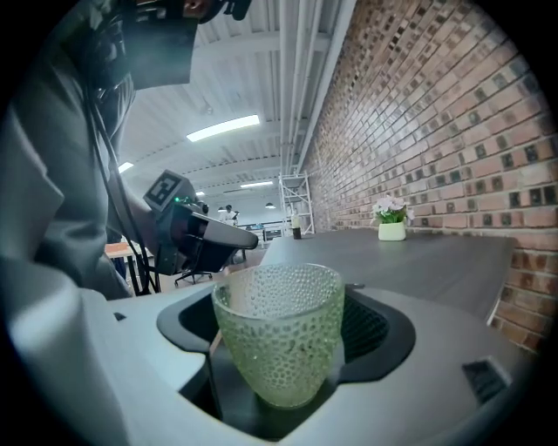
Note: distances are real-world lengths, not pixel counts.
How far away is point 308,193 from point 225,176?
2.950m

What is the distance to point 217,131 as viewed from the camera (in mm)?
1658

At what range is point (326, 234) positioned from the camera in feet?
3.348

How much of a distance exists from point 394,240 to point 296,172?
408.9 centimetres

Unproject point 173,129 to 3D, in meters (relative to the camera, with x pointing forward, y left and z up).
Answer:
(1.914, 2.132, 1.821)

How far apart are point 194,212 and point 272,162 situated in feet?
13.567

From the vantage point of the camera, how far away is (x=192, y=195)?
203 millimetres

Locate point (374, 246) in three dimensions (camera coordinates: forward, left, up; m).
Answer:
(0.462, -0.386, -0.107)

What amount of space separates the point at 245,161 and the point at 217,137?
4.986 ft

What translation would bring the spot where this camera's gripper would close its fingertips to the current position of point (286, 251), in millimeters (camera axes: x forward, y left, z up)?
(511, -42, -98)

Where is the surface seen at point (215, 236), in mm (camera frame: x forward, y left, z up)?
(166, 85, -23)

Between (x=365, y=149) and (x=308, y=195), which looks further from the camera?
(x=308, y=195)

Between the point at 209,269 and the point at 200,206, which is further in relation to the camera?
the point at 200,206

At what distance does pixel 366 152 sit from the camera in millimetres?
843

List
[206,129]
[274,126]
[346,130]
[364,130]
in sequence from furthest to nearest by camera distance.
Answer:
[274,126] > [206,129] > [346,130] > [364,130]

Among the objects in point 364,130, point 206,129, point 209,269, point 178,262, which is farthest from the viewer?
point 206,129

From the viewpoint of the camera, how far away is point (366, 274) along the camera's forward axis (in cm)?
25.6

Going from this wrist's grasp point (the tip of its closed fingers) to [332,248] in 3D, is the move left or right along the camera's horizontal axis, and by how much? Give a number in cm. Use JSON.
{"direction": "right", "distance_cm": 24.1}

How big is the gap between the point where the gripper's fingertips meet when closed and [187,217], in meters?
0.149

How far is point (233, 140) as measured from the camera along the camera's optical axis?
2550 mm

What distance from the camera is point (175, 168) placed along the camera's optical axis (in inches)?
135.40

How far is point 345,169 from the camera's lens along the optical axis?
120.9 cm

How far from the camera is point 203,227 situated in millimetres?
172

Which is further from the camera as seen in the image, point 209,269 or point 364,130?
point 364,130

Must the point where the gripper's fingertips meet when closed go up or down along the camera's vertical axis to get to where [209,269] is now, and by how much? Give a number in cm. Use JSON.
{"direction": "down", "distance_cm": 3.2}

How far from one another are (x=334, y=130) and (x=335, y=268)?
1543mm

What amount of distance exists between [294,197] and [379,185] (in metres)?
2.177
